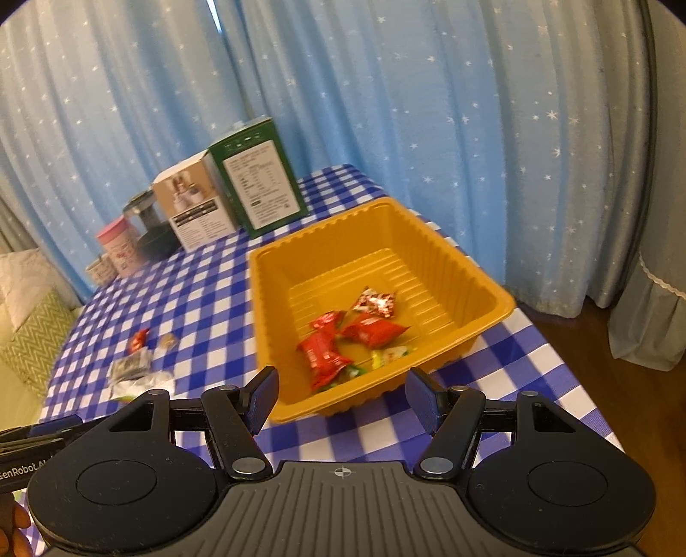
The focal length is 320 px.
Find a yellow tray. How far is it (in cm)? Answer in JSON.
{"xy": [315, 271], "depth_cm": 44.7}
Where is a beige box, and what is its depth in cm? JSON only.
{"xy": [191, 198], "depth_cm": 60.7}
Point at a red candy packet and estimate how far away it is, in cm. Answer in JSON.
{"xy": [375, 331], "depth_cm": 30.8}
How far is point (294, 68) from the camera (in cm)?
64.0
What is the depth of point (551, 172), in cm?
76.3
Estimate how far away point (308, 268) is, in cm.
44.4
